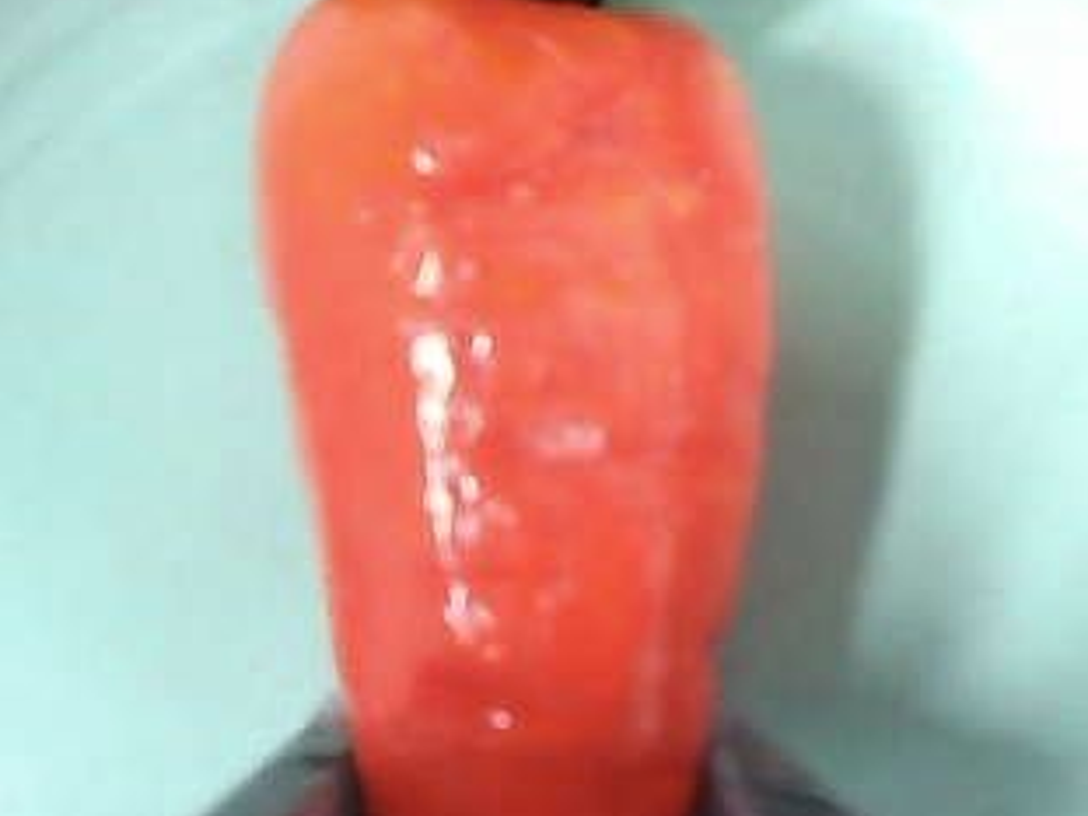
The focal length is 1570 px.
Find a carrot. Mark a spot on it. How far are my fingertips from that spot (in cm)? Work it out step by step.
Where the fingertips would meet: at (526, 748), depth ≈ 13.4 cm
Carrot: at (512, 187), depth ≈ 11.2 cm
Forward = object depth - fingertip depth = 11.2 - 13.4 = -2.2 cm
Right of the fingertips ≈ -0.1 cm
Down from the fingertips ≈ -4.4 cm
Straight-line distance = sqrt(forward^2 + right^2 + down^2) = sqrt((-2.2)^2 + (-0.1)^2 + (-4.4)^2) = 4.9 cm
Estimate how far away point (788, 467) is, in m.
0.14
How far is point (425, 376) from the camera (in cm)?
11.1
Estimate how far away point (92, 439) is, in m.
0.17
